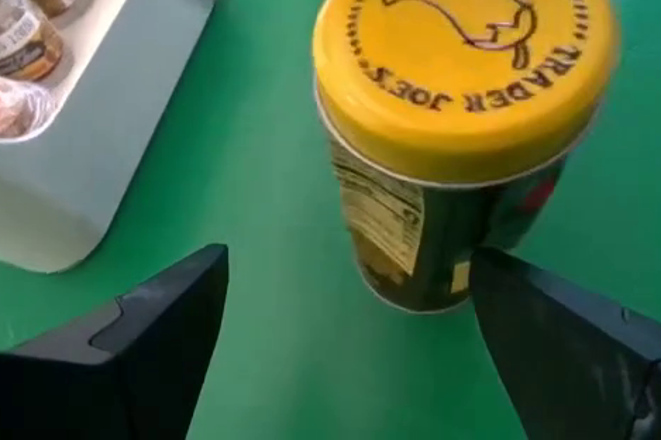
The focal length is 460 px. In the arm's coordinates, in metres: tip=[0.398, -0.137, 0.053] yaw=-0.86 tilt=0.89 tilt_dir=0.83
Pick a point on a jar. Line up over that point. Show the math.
Jar: pixel (460, 117)
Spot straight below the gripper: (353, 329)
Offset right in the picture ≈ 0.021 m
Offset up in the picture ≈ 0.003 m
Picture right, in the arm's axes = (cos(yaw), sin(yaw)) = (cos(-0.86), sin(-0.86)) = (0.652, -0.758)
Picture up, in the arm's axes = (-sin(yaw), cos(yaw)) = (0.758, 0.652)
Move = offset right × picture right + offset up × picture up = 0.021 × (0.652, -0.758) + 0.003 × (0.758, 0.652) = (0.016, -0.014) m
New position = tip + move = (0.398, -0.137) + (0.016, -0.014) = (0.414, -0.151) m
Distance to move = √(0.016² + (-0.014)²) = 0.021 m
Lined up before moving (within 0.02 m)? 0.021 ≥ 0.02, so no
